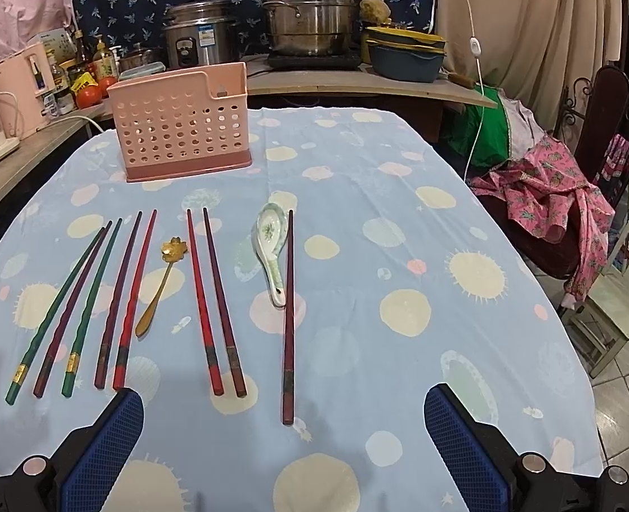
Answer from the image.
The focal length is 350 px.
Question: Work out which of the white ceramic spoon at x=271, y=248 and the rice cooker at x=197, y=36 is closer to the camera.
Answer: white ceramic spoon

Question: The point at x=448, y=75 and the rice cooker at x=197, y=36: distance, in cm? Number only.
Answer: 79.5

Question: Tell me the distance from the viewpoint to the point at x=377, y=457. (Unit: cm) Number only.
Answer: 18.9

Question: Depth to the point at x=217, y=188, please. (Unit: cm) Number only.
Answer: 42.1

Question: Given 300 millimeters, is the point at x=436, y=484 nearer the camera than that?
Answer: yes

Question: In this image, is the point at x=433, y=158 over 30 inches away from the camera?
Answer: no

